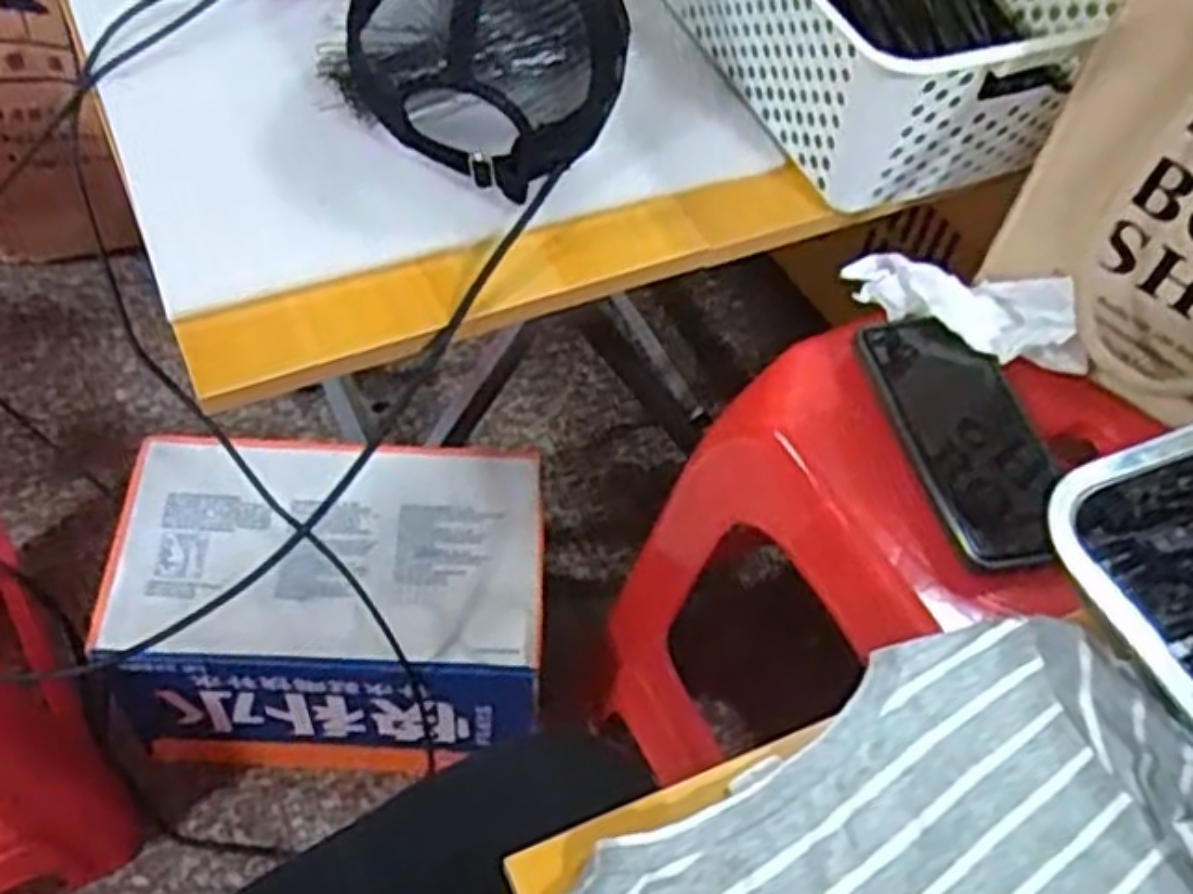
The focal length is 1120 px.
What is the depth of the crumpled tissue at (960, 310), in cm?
64.5
